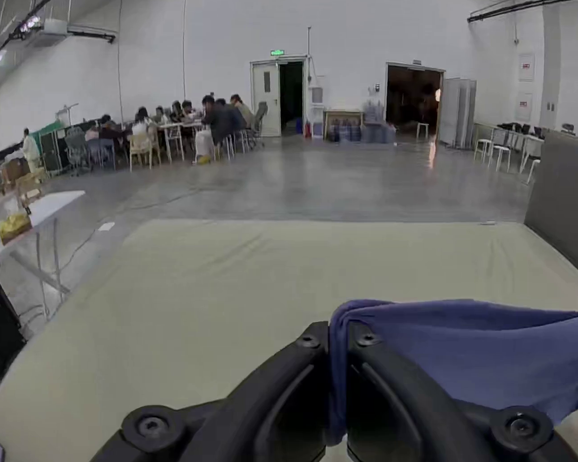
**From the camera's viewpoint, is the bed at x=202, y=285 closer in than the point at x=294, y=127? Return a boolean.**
True

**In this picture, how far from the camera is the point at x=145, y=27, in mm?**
5153

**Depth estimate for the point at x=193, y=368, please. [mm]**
518

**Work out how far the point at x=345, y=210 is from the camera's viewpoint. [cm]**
255.1

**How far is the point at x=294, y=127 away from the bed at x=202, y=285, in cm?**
666.1

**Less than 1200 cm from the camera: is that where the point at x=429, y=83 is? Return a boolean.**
True

